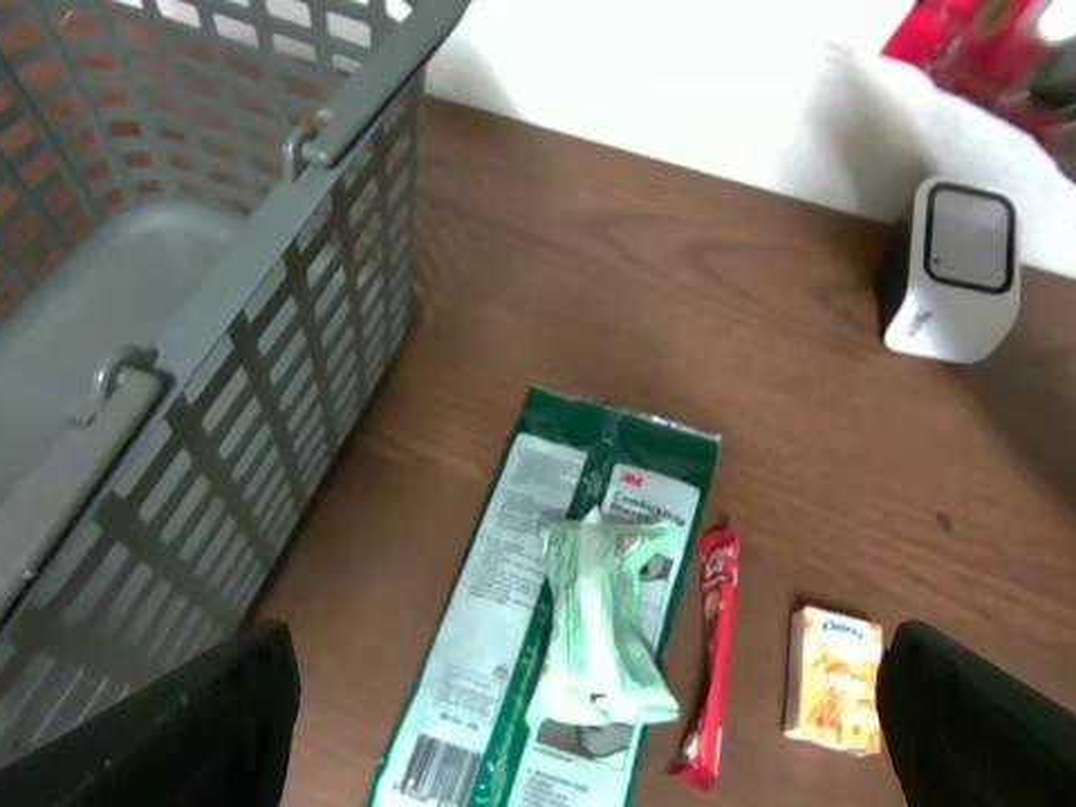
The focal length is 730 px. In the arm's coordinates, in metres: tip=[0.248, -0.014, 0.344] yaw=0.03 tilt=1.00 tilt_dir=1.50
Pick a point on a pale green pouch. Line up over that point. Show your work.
Pale green pouch: at (601, 682)
Going straight down, the gripper lands at: (479, 796)
Offset right in the image ≈ 0.060 m
Offset up in the image ≈ 0.053 m
Image right, in the arm's axes = (cos(yaw), sin(yaw)) = (cos(0.03), sin(0.03)) = (1.000, 0.030)
Image up, in the arm's axes = (-sin(yaw), cos(yaw)) = (-0.030, 1.000)
Move = offset right × image right + offset up × image up = 0.060 × (1.000, 0.030) + 0.053 × (-0.030, 1.000) = (0.058, 0.055) m
Goal = tip + move = (0.248, -0.014) + (0.058, 0.055) = (0.306, 0.041) m
Distance to move = √(0.058² + 0.055²) = 0.080 m
Lined up already (within 0.02 m)? 0.080 ≥ 0.02, so no
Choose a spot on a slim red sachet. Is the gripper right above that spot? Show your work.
Slim red sachet: at (696, 765)
Going straight down, the gripper lands at: (479, 796)
Offset right in the image ≈ 0.118 m
Offset up in the image ≈ 0.015 m
Image right, in the arm's axes = (cos(yaw), sin(yaw)) = (cos(0.03), sin(0.03)) = (1.000, 0.030)
Image up, in the arm's axes = (-sin(yaw), cos(yaw)) = (-0.030, 1.000)
Move = offset right × image right + offset up × image up = 0.118 × (1.000, 0.030) + 0.015 × (-0.030, 1.000) = (0.118, 0.019) m
Goal = tip + move = (0.248, -0.014) + (0.118, 0.019) = (0.366, 0.005) m
Distance to move = √(0.118² + 0.019²) = 0.120 m
Lined up (within 0.02 m)? 0.120 ≥ 0.02, so no
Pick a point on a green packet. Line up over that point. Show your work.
Green packet: at (606, 458)
Going straight down, the gripper lands at: (479, 796)
Offset right in the image ≈ 0.070 m
Offset up in the image ≈ 0.204 m
Image right, in the arm's axes = (cos(yaw), sin(yaw)) = (cos(0.03), sin(0.03)) = (1.000, 0.030)
Image up, in the arm's axes = (-sin(yaw), cos(yaw)) = (-0.030, 1.000)
Move = offset right × image right + offset up × image up = 0.070 × (1.000, 0.030) + 0.204 × (-0.030, 1.000) = (0.064, 0.206) m
Goal = tip + move = (0.248, -0.014) + (0.064, 0.206) = (0.312, 0.192) m
Distance to move = √(0.064² + 0.206²) = 0.216 m
Lined up already (within 0.02 m)? 0.216 ≥ 0.02, so no
